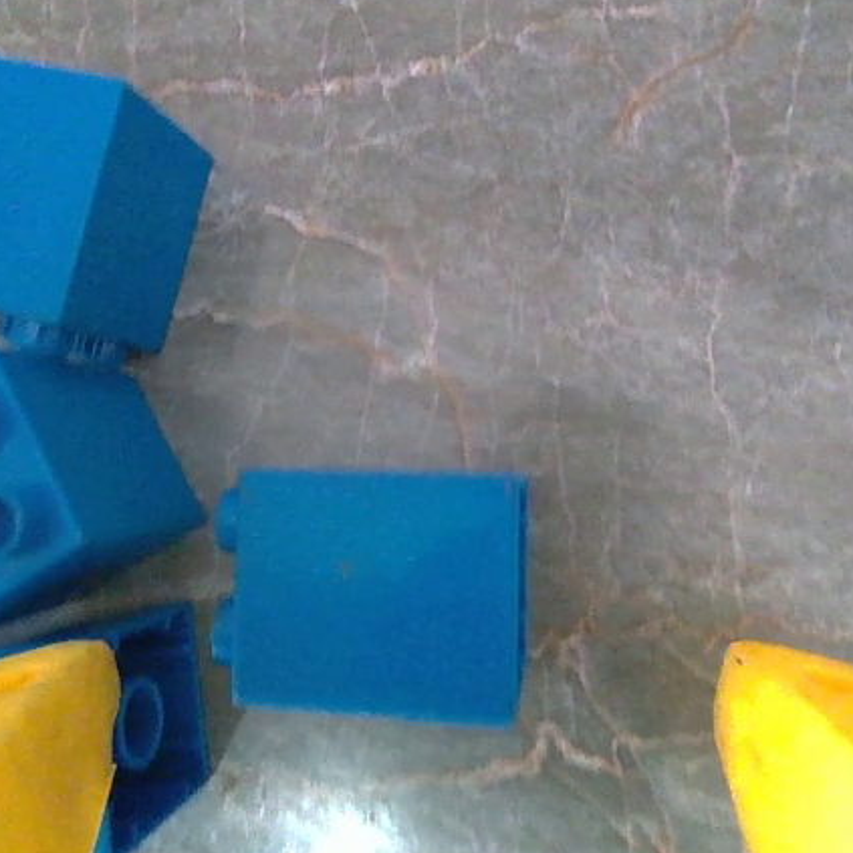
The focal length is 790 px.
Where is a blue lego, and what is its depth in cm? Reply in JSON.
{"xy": [378, 597], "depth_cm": 10.3}
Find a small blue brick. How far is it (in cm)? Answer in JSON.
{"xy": [25, 480], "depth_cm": 10.6}
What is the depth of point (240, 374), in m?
0.143
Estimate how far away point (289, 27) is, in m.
0.147
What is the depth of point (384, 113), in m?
0.142
